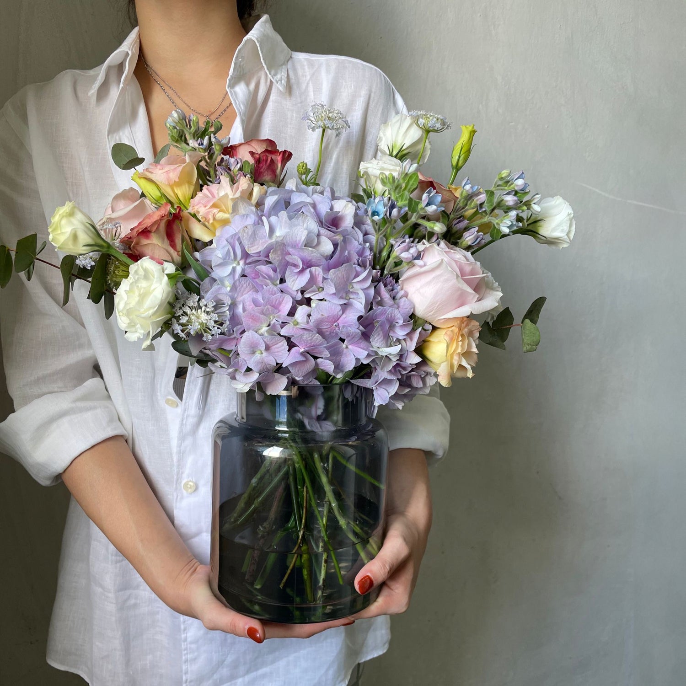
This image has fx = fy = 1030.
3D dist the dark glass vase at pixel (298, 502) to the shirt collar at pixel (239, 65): 475 millimetres
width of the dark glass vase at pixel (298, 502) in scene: 146 millimetres
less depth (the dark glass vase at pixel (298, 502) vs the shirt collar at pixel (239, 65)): The dark glass vase
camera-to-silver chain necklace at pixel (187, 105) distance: 1110 millimetres
